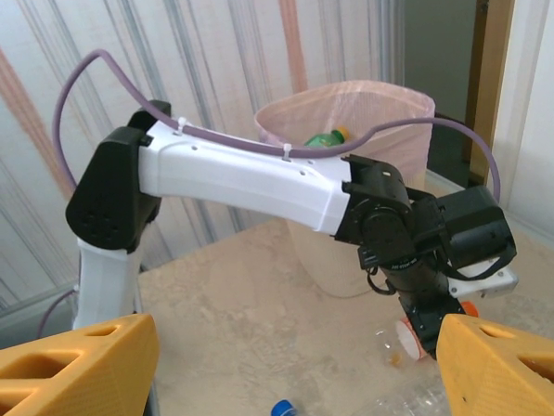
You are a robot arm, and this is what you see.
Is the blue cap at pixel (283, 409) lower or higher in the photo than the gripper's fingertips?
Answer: lower
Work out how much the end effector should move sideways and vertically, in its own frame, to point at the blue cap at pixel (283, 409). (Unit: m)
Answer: 0.018 meters left, then 0.376 meters down
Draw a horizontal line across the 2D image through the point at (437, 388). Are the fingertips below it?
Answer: no
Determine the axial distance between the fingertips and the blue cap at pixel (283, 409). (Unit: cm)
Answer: ~22.4 centimeters
